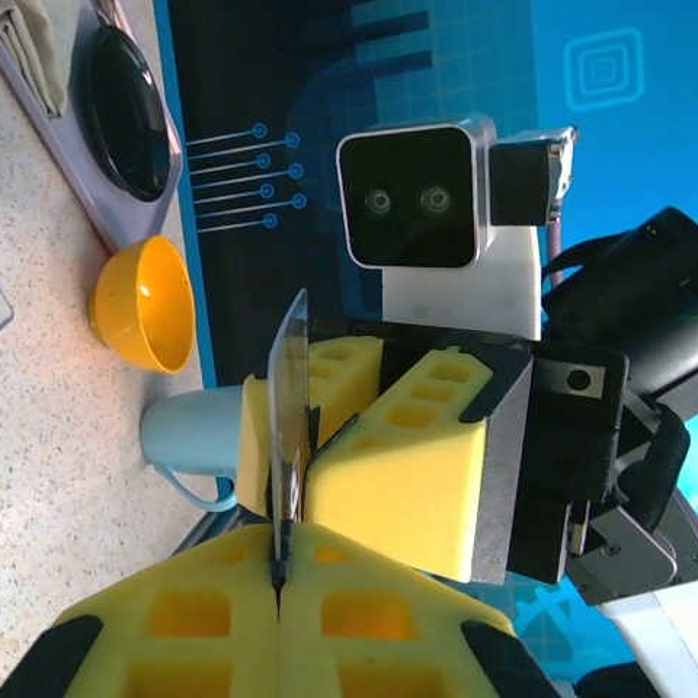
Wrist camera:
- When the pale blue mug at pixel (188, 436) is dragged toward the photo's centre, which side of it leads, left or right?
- right
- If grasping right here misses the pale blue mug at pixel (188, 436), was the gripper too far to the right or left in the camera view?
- right
